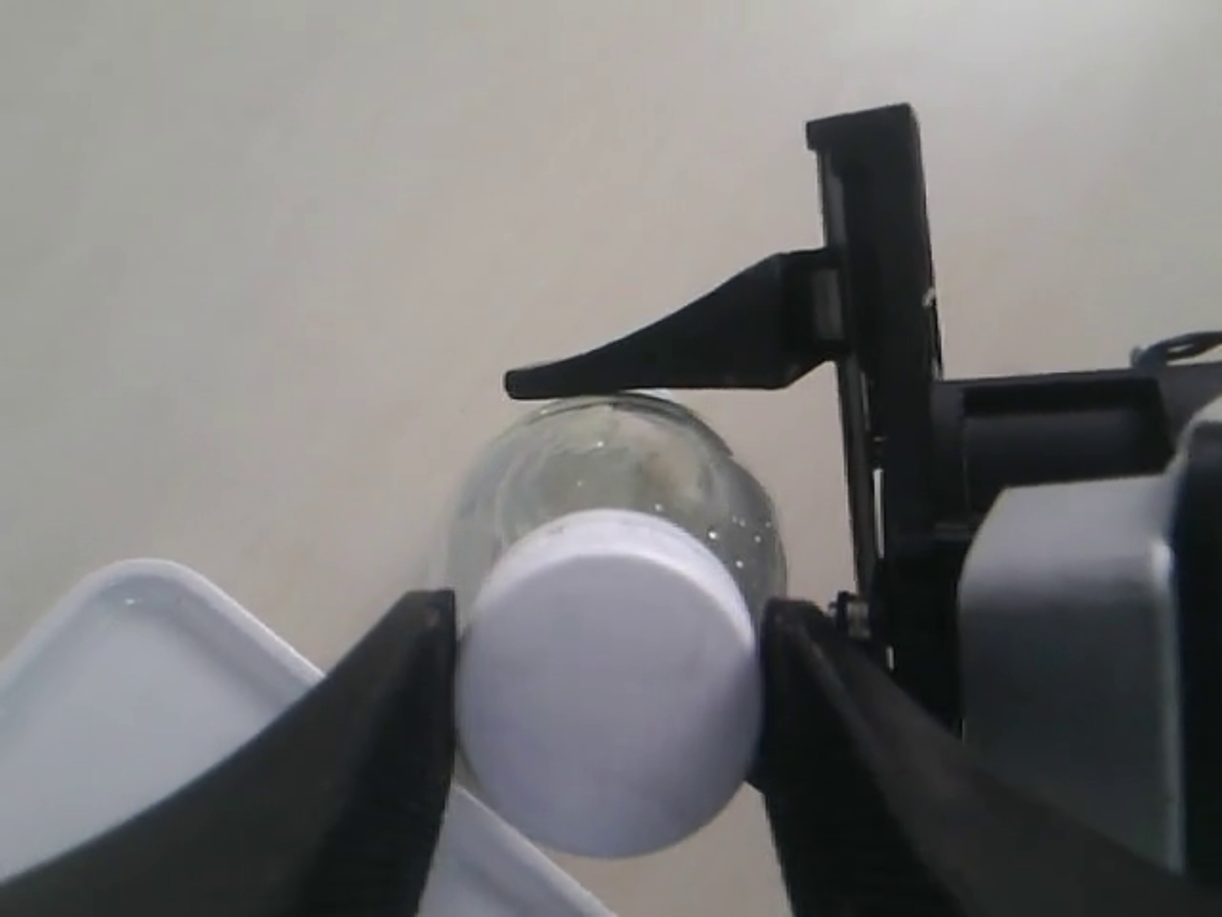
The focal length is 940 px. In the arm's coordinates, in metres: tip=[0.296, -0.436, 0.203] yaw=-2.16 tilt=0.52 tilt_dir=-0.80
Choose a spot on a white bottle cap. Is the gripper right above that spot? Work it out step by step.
White bottle cap: pixel (608, 663)
Where the gripper would land: (535, 598)
Error right in the picture ≈ -0.004 m
Error up in the picture ≈ 0.002 m
Picture right, in the arm's axes = (cos(yaw), sin(yaw)) = (cos(-2.16), sin(-2.16)) = (-0.556, -0.831)
Picture up, in the arm's axes = (-sin(yaw), cos(yaw)) = (0.831, -0.556)
Move = error right × picture right + error up × picture up = -0.004 × (-0.556, -0.831) + 0.002 × (0.831, -0.556) = (0.004, 0.002) m
Target = tip + move = (0.296, -0.436) + (0.004, 0.002) = (0.300, -0.434) m
Distance to move = √(0.004² + 0.002²) = 0.004 m
Lined up (within 0.02 m)? 0.004 < 0.02, so yes
